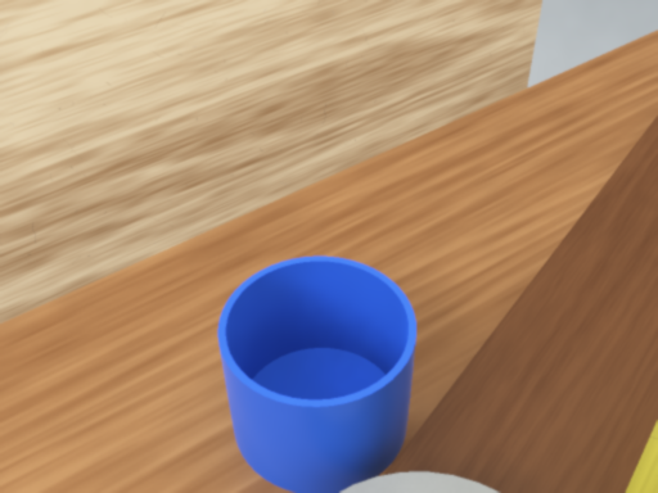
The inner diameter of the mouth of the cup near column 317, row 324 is 6.3 centimeters.
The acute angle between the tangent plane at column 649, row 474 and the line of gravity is 0 deg.
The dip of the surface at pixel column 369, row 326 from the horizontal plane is 90 deg.
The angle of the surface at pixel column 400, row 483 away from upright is 90 deg.
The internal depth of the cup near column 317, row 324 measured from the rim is 5.0 centimeters.
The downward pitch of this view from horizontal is 43 deg.
